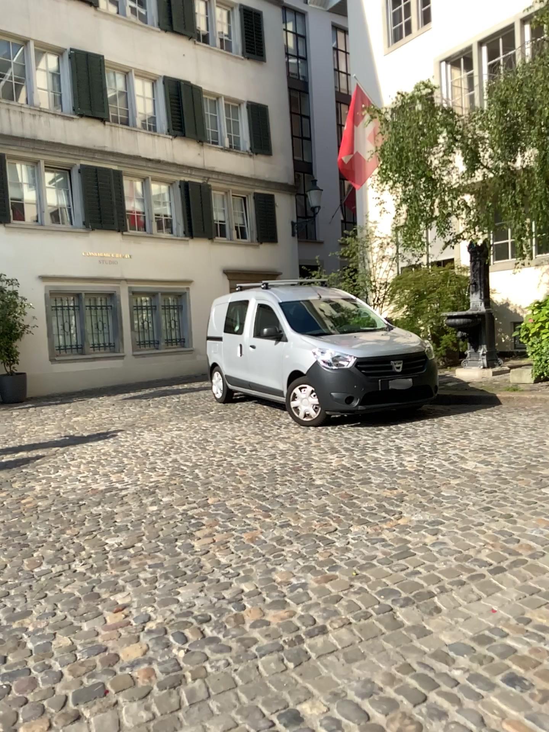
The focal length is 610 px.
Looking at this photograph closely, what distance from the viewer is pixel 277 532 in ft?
12.3

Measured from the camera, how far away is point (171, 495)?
186 inches

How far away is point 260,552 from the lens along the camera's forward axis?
136 inches

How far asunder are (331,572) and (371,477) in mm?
1608

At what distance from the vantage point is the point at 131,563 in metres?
3.45

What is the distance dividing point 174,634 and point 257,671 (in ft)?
1.55

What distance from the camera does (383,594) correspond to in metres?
2.86

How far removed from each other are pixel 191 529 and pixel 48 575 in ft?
2.98

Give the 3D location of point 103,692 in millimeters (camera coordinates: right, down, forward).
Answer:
(-653, 1240, 2299)

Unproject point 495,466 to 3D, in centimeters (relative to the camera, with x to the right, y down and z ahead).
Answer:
(167, 78, 463)

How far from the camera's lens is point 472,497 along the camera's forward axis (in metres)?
4.00

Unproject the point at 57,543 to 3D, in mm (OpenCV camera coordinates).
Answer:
(-1379, 1132, 3838)

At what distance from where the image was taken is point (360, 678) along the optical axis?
7.45 feet

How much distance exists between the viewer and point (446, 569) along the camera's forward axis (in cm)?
305

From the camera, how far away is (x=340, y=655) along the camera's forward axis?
7.95ft

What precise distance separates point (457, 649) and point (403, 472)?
2.36 meters
